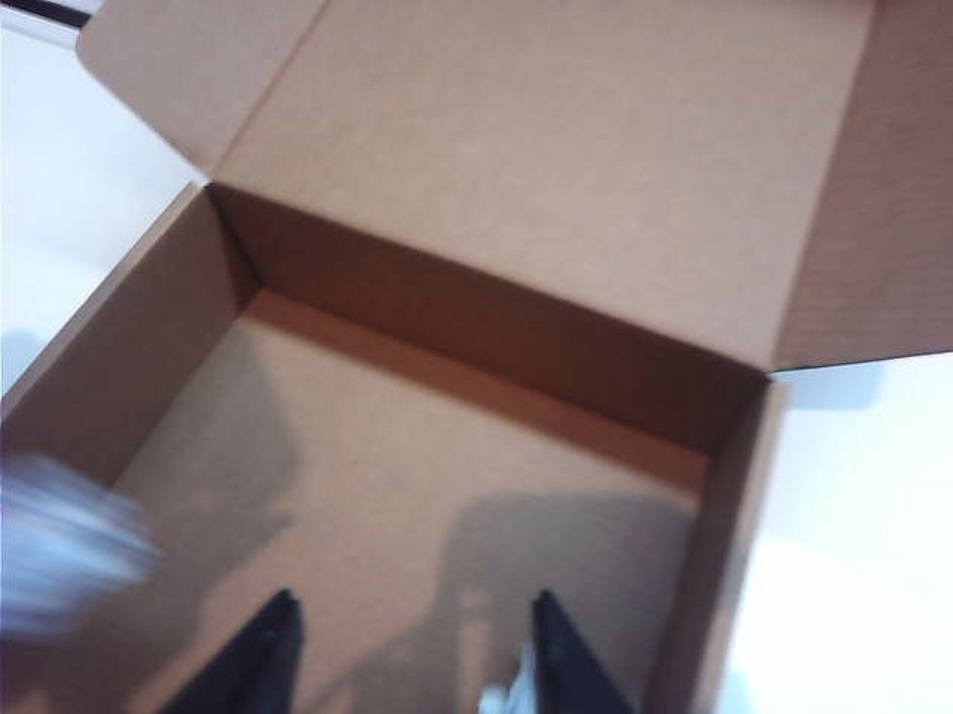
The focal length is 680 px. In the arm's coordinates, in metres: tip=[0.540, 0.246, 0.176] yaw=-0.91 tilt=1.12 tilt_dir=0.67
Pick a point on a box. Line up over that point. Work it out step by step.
Box: pixel (419, 372)
Spot straight below the gripper: (459, 708)
Error right in the picture ≈ -0.021 m
Error up in the picture ≈ 0.115 m
Picture right, in the arm's axes = (cos(yaw), sin(yaw)) = (cos(-0.91), sin(-0.91)) = (0.614, -0.790)
Picture up, in the arm's axes = (-sin(yaw), cos(yaw)) = (0.790, 0.614)
Move = error right * picture right + error up * picture up = -0.021 * (0.614, -0.790) + 0.115 * (0.790, 0.614) = (0.078, 0.087) m
New position = tip + move = (0.540, 0.246) + (0.078, 0.087) = (0.618, 0.333) m
Distance to move = sqrt(0.078^2 + 0.087^2) = 0.117 m
Lined up already (within 0.02 m)? 0.117 >= 0.02, so no
